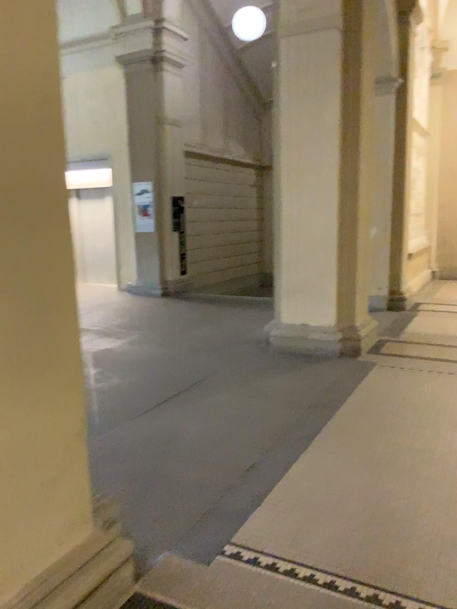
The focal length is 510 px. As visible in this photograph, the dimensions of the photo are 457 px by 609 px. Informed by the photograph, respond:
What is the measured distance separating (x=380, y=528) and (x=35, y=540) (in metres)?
1.46

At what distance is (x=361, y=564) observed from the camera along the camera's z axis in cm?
205

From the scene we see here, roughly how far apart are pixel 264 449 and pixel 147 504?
32.5 inches

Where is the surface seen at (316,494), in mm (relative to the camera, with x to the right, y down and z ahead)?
(433, 956, 2547)

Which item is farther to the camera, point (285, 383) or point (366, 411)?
point (285, 383)

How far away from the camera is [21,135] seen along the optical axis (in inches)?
58.9

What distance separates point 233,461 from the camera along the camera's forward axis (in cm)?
294

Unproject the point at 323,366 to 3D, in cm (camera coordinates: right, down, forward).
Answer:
(88, 60, 480)

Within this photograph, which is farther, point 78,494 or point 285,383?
point 285,383

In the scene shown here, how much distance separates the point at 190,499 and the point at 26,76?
6.58 ft

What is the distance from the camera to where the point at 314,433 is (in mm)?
3285

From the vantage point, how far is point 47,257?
160cm

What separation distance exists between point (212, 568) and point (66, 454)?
786 millimetres

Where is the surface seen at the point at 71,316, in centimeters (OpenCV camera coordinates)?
(-53, 5, 170)

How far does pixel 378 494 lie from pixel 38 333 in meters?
1.84

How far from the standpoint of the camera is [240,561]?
2.07 metres

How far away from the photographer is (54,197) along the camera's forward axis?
1604mm

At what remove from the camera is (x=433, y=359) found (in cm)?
484

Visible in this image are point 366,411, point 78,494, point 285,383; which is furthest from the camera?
point 285,383

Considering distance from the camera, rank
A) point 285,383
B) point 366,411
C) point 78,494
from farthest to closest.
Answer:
point 285,383 > point 366,411 > point 78,494

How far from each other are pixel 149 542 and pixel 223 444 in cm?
100

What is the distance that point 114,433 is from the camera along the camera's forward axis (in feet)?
11.0
